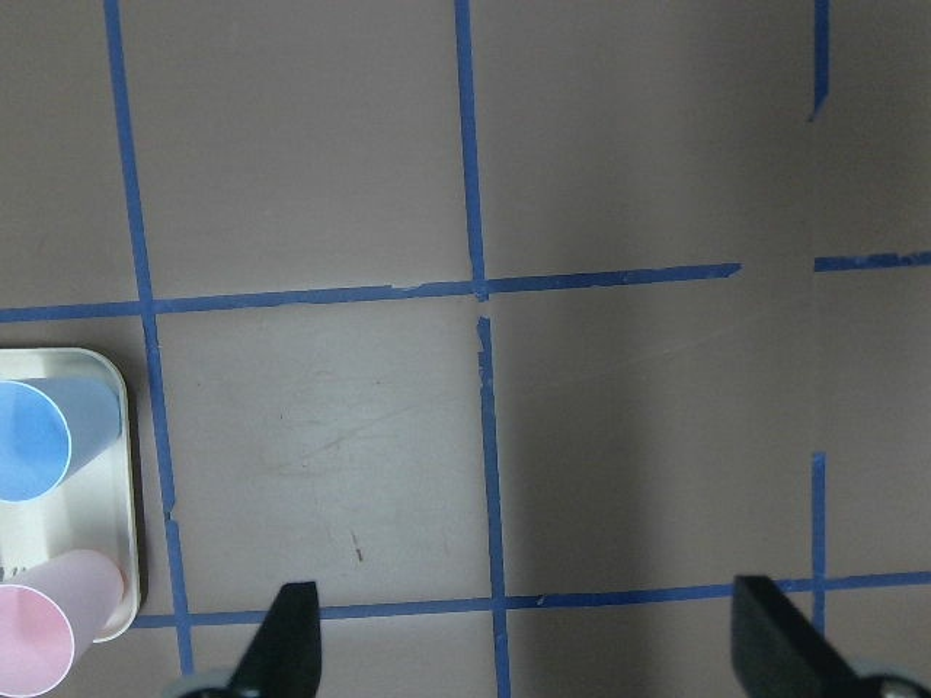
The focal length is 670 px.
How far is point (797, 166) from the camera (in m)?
0.469
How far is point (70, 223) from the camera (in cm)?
47.7
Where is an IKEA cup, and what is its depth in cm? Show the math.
Pixel: (37, 435)
Opposite edges: (60, 378), (60, 482)
Size in the image = 482 - 378 = 104 px
Physical size ≈ 7.2 cm
Distance from the camera = focal length * physical size / size in the image = 670 * 7.2 / 104 = 46.4 cm
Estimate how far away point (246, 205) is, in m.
0.475
